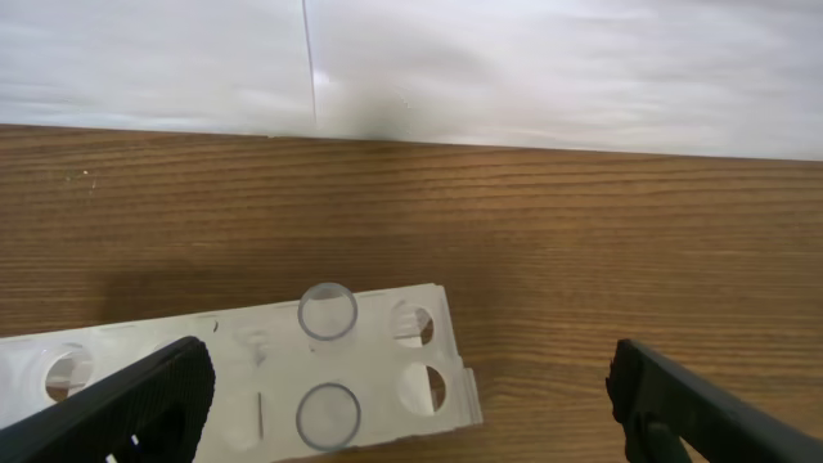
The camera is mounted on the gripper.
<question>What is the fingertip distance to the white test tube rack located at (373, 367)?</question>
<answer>approx 6 centimeters</answer>
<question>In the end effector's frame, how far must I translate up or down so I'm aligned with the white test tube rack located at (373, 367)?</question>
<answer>down by 4 centimeters</answer>
